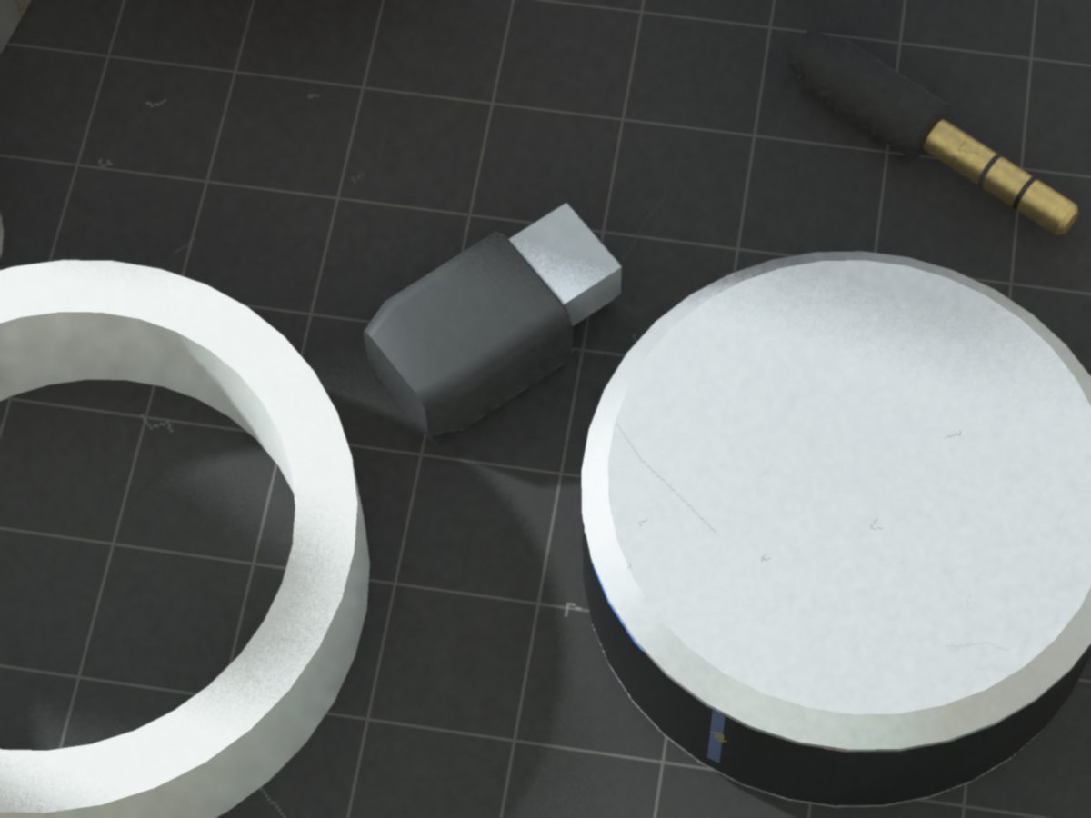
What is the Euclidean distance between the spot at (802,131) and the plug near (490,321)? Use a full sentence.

The straight-line distance between the spot at (802,131) and the plug near (490,321) is 7.5 centimeters.

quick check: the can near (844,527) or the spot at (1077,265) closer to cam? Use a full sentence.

Of the can near (844,527) and the spot at (1077,265), the shallower in depth is the can near (844,527).

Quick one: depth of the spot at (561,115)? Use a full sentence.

From the viewpoint of this photo, the spot at (561,115) is 46.3 centimeters away.

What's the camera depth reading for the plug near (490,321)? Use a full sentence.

Along the camera's viewing axis, the plug near (490,321) is 42.4 centimeters out.

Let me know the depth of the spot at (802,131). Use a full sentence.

The spot at (802,131) lies at roughly 46.1 centimeters from the camera.

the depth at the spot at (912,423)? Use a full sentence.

The spot at (912,423) sits 39.5 centimeters from the camera.

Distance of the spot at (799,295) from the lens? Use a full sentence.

The distance between the lens and the spot at (799,295) is 40.5 centimeters.

